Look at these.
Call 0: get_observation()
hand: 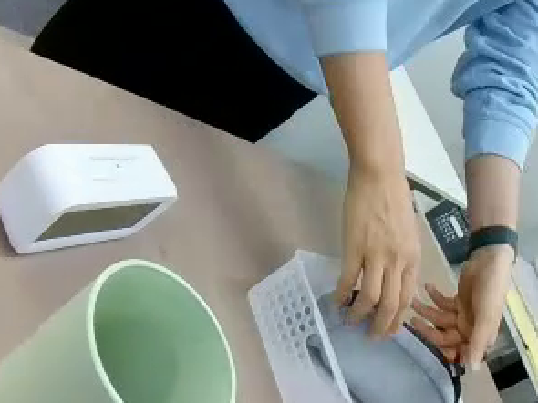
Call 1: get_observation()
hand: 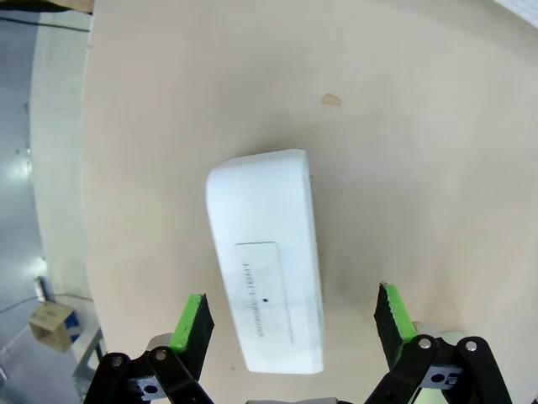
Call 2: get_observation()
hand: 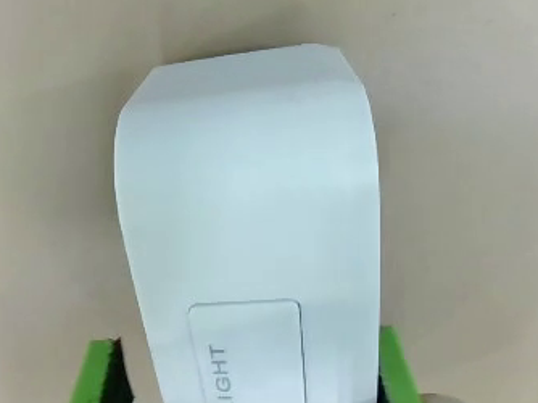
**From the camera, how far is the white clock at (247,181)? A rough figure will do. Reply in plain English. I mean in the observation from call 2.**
Its depth is about 4 inches.

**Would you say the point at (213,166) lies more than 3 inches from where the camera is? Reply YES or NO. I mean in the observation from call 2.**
YES.

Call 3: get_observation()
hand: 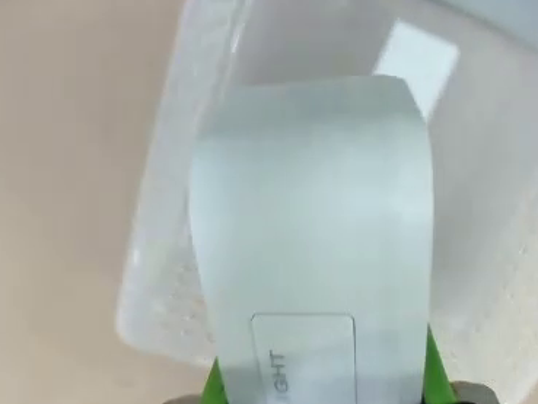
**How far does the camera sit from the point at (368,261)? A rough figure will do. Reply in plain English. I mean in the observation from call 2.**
Roughly 4 inches from the viewpoint.

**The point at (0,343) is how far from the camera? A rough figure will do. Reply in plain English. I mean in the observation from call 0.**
Close to 15 inches.

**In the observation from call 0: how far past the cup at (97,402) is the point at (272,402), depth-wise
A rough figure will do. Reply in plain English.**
14 inches more distance.

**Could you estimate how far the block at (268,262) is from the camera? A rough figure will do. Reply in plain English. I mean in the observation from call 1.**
It's roughly 6 inches from the lens.

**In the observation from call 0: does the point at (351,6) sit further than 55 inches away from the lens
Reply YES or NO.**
NO.

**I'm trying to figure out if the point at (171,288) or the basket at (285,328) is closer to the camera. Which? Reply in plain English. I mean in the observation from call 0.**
the point at (171,288)

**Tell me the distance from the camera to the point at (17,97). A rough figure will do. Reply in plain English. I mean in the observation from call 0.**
I'd estimate 21 inches.

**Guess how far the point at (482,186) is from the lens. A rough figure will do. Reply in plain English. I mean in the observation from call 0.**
Roughly 30 inches.

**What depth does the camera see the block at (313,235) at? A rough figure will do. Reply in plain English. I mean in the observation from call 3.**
4 inches.

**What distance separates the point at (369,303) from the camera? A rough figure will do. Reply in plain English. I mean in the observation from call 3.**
4 inches from the camera.

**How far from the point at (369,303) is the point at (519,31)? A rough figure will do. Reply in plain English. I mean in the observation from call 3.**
Approximately 6 inches.

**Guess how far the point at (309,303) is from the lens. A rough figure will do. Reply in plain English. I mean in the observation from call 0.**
That's 24 inches.

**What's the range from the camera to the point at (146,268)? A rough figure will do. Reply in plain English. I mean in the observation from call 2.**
The camera is 4 inches from the point at (146,268).

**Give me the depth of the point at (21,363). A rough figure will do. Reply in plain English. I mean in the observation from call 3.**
Its depth is about 14 inches.

